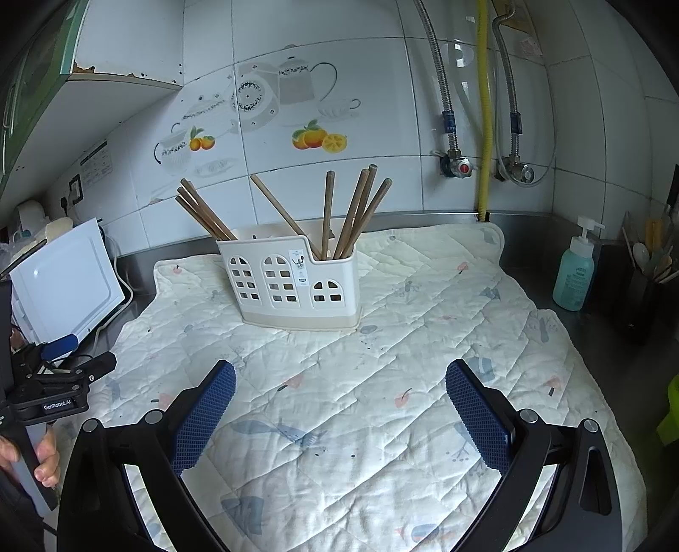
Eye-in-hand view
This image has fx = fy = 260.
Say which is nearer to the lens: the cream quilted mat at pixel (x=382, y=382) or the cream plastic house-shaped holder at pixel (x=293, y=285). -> Going with the cream quilted mat.
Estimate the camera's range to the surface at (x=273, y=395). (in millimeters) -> Approximately 272mm.
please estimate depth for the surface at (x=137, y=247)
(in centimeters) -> 55cm from the camera.
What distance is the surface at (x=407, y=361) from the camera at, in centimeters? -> Depth: 29cm.
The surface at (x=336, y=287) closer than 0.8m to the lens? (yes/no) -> Yes
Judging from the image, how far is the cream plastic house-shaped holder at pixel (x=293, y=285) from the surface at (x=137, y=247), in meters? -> They're about 0.54m apart.
